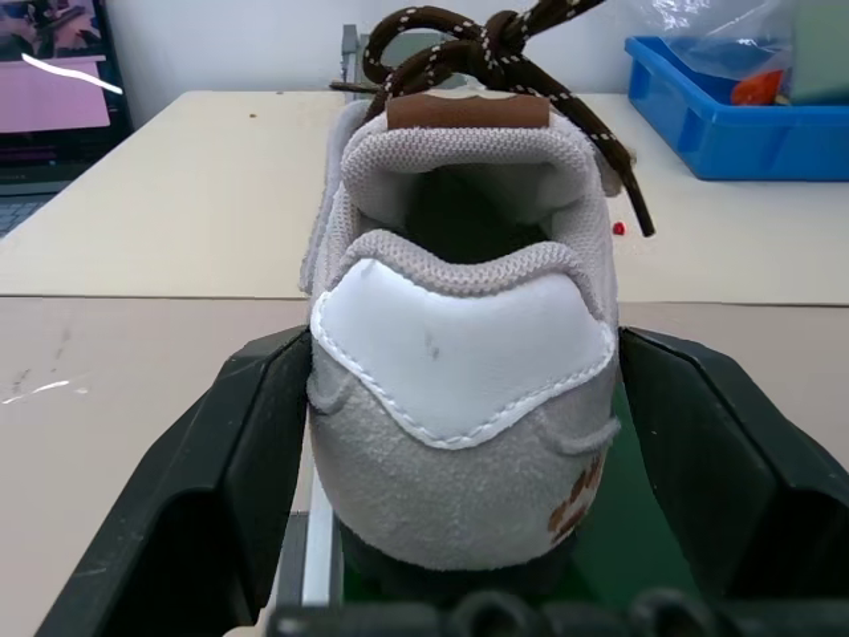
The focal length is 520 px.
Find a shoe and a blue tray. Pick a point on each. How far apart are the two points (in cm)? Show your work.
Shoe: pixel (458, 278), depth ≈ 7.8 cm
Blue tray: pixel (723, 140), depth ≈ 38.9 cm
Gap in the image plane ≈ 25.5 cm
Depth gap = 38.9 − 7.8 = 31.1 cm
Distance = √(gap in the image plane² + depth gap²) = √(25.5² + 31.1²) = 40.2 cm
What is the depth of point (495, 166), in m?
0.09
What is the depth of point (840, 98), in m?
0.39
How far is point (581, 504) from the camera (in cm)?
9.5
